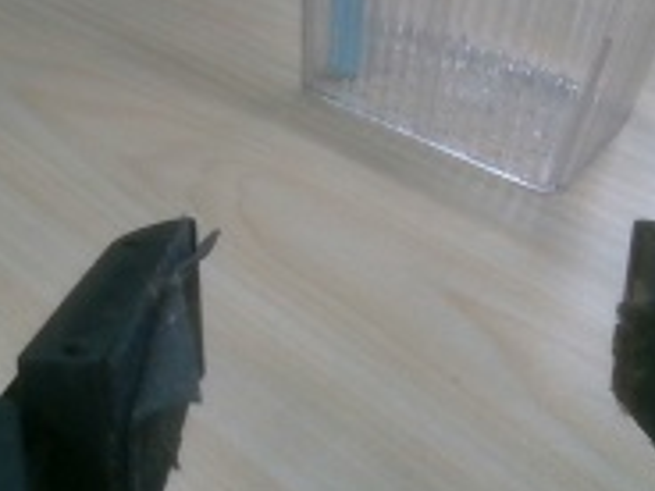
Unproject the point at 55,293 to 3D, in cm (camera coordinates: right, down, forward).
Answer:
(-6.4, 1.1, 18.3)

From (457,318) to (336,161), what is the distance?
70mm

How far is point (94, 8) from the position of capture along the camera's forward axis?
304 millimetres

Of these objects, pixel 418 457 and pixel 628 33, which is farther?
pixel 628 33

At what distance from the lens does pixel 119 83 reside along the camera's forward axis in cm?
26.1

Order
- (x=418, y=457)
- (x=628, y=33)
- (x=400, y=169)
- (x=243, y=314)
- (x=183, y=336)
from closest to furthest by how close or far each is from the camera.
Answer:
(x=183, y=336) → (x=418, y=457) → (x=243, y=314) → (x=628, y=33) → (x=400, y=169)

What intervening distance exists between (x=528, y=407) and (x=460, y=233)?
60 mm

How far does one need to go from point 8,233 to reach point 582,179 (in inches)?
6.55

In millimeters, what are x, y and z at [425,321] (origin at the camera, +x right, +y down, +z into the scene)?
(23, 18, 186)

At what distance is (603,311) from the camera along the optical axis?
0.636ft

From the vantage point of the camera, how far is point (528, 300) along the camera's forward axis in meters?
0.19

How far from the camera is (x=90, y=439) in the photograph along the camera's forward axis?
2.65 inches

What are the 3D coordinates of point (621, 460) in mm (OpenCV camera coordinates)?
(60, 44, 159)

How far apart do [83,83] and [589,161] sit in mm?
167

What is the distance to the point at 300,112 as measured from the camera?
0.26m

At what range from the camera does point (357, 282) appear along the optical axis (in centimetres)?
19.4

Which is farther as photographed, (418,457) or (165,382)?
(418,457)

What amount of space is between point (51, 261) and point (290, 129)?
0.292 feet

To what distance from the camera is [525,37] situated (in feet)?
0.67

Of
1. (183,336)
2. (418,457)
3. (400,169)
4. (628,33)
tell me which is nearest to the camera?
(183,336)

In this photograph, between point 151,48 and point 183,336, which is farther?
point 151,48

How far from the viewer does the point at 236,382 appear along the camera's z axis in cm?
16.7

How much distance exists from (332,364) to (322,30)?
119 millimetres
